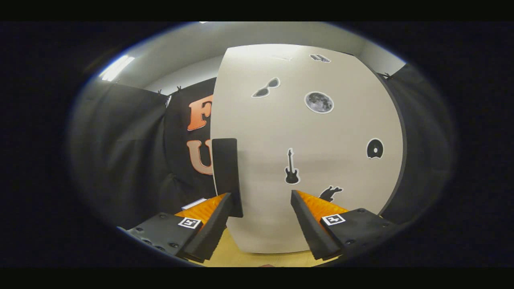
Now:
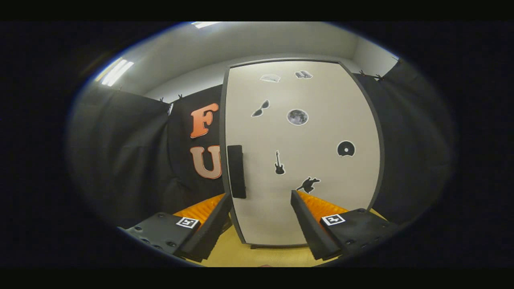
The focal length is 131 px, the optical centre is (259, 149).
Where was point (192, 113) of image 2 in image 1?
[191, 104]
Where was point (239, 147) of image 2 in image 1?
[234, 140]
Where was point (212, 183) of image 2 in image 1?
[209, 180]
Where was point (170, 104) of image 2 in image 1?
[168, 96]
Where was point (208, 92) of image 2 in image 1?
[208, 83]
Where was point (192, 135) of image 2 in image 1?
[189, 128]
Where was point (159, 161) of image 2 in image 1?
[155, 155]
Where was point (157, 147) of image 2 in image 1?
[153, 140]
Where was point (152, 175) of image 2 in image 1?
[148, 169]
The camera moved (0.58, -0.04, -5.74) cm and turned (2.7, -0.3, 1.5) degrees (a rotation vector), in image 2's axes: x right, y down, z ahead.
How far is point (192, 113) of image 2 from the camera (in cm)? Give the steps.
In image 1: (191, 104)
Lens distortion: too large to triangulate
Estimated depth ≈ 109.8 cm
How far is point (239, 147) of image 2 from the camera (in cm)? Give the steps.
In image 1: (234, 140)
Lens distortion: small
Without the rotation = (234, 140) rotated by (-2.7, 0.3, -1.5) degrees = (235, 147)
Shift in x = 235 - 239 = -4 px, too small to triangulate
Estimated depth ≈ 29.8 cm
